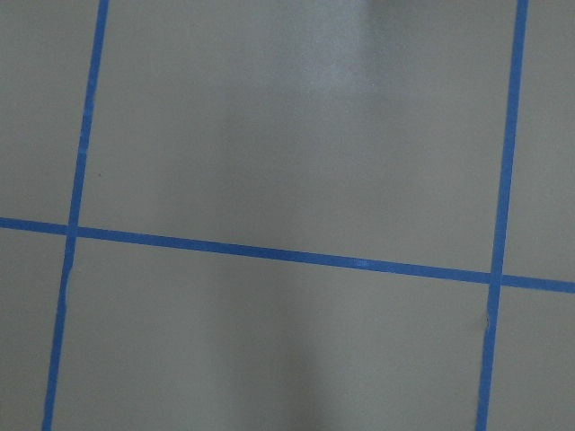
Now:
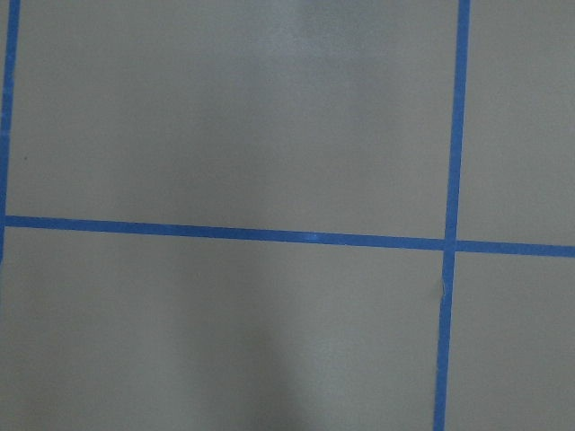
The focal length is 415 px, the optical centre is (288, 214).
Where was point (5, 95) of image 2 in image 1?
[85, 117]
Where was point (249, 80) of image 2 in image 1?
[309, 113]
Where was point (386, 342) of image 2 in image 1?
[429, 370]
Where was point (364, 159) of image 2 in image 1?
[415, 192]
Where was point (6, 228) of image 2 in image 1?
[77, 238]
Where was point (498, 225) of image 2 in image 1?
[544, 263]
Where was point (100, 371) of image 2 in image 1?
[153, 378]
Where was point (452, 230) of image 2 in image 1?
[498, 264]
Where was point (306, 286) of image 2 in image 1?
[353, 310]
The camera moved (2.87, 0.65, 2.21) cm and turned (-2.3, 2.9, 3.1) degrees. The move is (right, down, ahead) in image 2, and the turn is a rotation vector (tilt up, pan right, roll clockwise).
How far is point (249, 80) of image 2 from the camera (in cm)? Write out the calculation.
Same point in image 1: (309, 113)
Lens distortion: small
With the camera's turn undone = (309, 113) rotated by (2.3, -2.9, -3.1) degrees = (282, 95)
Disparity in x = 282 - 249 = 33 px
Pixels from centre = 282 - 288 = -6 px
Depth = (focal length × move right - pixels from centre × move ahead) / disparity = (415 × 2.87 - (-6) × 2.21) / 33 = (1191.05 - (-13.26)) / 33 = 1204.31 / 33 = 36.5 cm
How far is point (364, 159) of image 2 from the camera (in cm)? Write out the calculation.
Same point in image 1: (415, 192)
Lens distortion: small
With the camera's turn undone = (415, 192) rotated by (2.3, -2.9, -3.1) degrees = (391, 169)
Disparity in x = 391 - 364 = 27 px
Pixels from centre = 391 - 288 = 103 px
Depth = (focal length × move right - pixels from centre × move ahead) / disparity = (415 × 2.87 - 103 × 2.21) / 27 = (1191.05 - 227.63) / 27 = 963.42 / 27 = 35.7 cm
